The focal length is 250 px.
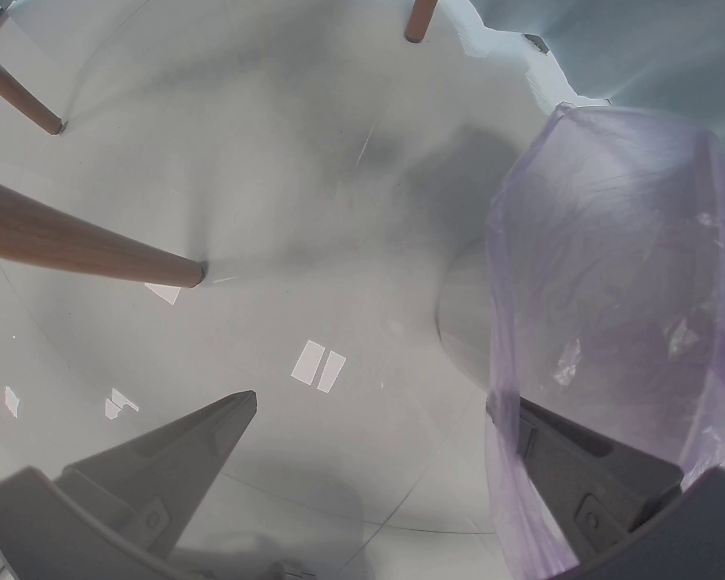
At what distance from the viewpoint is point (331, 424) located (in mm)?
257

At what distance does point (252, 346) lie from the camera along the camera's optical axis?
9.50 inches

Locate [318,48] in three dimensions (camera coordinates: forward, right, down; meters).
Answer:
(0.235, -0.059, -0.312)

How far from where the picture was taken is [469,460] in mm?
290

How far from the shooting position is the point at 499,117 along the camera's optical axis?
0.911 feet

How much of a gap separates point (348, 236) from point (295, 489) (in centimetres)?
30.7

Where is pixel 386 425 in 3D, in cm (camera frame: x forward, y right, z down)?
(26.8, 2.7, 15.6)

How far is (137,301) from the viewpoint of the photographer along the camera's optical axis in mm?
218

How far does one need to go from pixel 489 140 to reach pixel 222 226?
0.345 m

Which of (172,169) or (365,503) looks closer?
(172,169)

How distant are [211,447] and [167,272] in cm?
16.0

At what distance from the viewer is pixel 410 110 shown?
257 millimetres

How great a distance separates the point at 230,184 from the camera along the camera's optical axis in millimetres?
231

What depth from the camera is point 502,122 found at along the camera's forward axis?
27.9 centimetres

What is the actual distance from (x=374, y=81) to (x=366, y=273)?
0.792ft

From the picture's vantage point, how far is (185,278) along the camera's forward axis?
198 millimetres

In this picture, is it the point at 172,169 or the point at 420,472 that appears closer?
the point at 172,169

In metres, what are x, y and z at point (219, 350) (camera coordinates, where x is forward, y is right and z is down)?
(0.236, -0.149, 0.065)

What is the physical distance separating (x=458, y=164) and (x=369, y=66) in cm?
17.4

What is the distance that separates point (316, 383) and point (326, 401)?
24 mm

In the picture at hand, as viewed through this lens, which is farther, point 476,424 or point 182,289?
point 476,424
